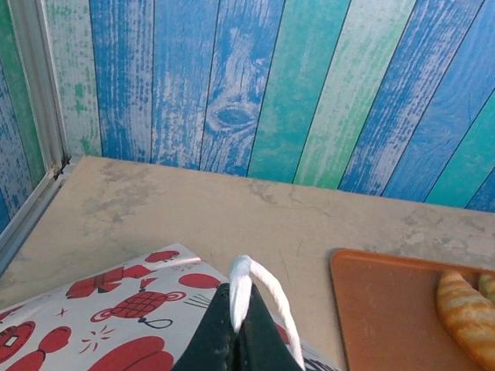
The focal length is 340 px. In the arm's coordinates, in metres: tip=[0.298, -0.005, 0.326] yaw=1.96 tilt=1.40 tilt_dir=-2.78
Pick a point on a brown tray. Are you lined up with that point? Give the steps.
Brown tray: at (399, 347)
Going straight down, the gripper lands: below the picture
Gap right in the picture ≈ 0.255 m
Gap up in the picture ≈ 0.163 m
Picture right, in the arm's axes = (cos(yaw), sin(yaw)) = (cos(1.96), sin(1.96)) = (-0.379, 0.925)
Picture up, in the arm's axes = (-sin(yaw), cos(yaw)) = (-0.925, -0.379)
Move = gap right × picture right + gap up × picture up = 0.255 × (-0.379, 0.925) + 0.163 × (-0.925, -0.379) = (-0.247, 0.174) m
New position = tip + move = (0.298, -0.005) + (-0.247, 0.174) = (0.051, 0.169) m
Distance to move = √((-0.247)² + 0.174²) = 0.302 m
Lined up (within 0.02 m)? 0.302 ≥ 0.02, so no
